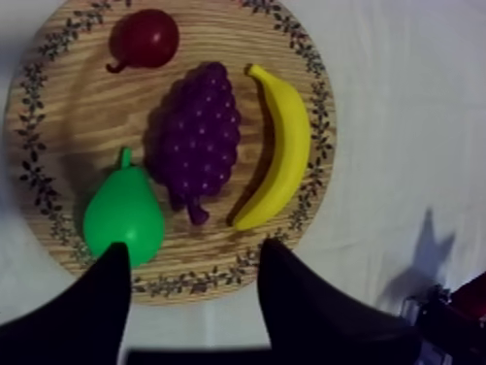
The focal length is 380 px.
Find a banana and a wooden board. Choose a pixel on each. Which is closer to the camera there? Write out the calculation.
Banana: pixel (275, 193), depth ≈ 35.2 cm
Wooden board: pixel (82, 109), depth ≈ 31.3 cm
Compare the depths: 31.3 < 35.2
Closer: wooden board
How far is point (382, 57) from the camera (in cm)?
41.9
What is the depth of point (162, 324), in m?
0.377
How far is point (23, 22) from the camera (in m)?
0.285
